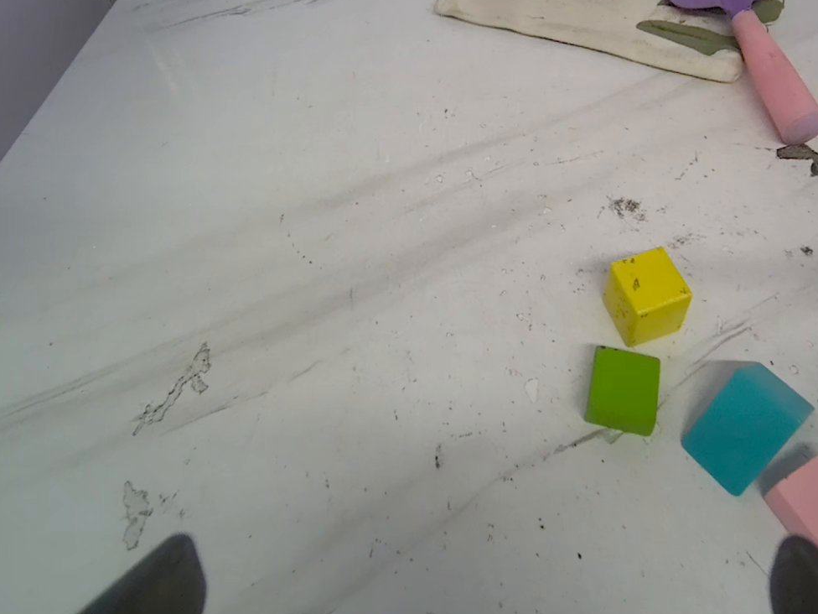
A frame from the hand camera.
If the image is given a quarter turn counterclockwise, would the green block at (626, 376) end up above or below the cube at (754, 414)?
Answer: below
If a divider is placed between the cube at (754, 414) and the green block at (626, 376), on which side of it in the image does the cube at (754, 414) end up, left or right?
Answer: right
